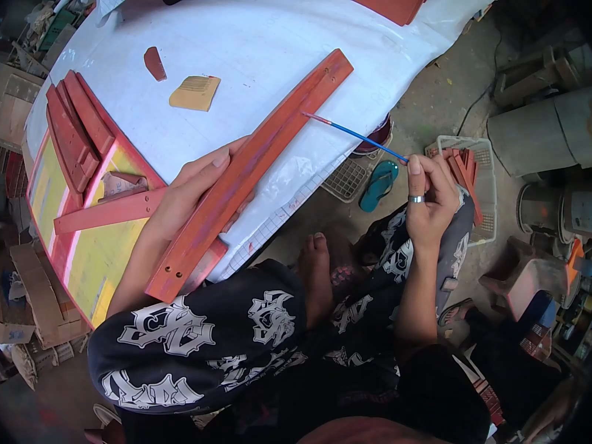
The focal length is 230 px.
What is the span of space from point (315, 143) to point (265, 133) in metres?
0.07

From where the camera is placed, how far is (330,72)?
23.0 centimetres

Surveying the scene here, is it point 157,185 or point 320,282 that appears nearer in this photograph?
point 157,185

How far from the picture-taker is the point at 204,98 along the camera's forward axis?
0.849ft

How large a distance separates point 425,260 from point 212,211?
0.27 meters

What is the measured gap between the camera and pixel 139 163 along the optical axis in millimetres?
271

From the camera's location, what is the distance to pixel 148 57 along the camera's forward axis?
9.96 inches

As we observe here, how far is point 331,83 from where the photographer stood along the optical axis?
236mm

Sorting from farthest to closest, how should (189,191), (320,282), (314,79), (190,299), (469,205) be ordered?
(320,282) > (469,205) > (190,299) > (314,79) > (189,191)

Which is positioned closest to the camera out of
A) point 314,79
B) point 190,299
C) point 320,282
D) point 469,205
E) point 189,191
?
point 189,191

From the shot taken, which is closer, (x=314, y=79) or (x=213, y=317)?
(x=314, y=79)

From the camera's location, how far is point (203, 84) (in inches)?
10.12

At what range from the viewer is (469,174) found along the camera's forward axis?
822 millimetres

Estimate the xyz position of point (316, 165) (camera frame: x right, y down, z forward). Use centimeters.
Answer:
(2.6, -6.8, 27.1)

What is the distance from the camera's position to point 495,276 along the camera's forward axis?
91.8cm

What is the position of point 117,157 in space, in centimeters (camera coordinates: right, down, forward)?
(-28.3, -10.2, 26.9)

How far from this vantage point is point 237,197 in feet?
0.76

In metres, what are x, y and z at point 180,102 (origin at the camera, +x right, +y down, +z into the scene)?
(-0.162, -0.169, 0.258)

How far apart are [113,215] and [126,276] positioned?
10.4 centimetres

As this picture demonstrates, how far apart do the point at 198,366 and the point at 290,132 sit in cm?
27.5

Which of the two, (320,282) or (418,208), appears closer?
(418,208)

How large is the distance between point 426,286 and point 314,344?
22.2cm

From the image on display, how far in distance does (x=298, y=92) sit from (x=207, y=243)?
0.19 metres
